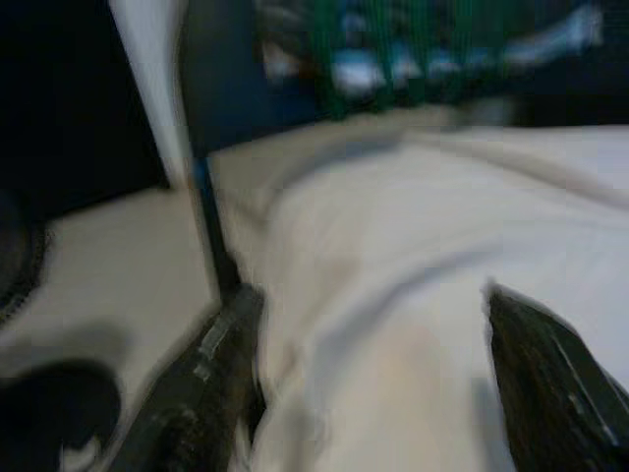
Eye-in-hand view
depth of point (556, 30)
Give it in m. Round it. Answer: 0.29
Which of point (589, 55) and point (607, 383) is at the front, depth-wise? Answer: point (607, 383)
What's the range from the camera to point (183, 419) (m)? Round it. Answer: 0.07
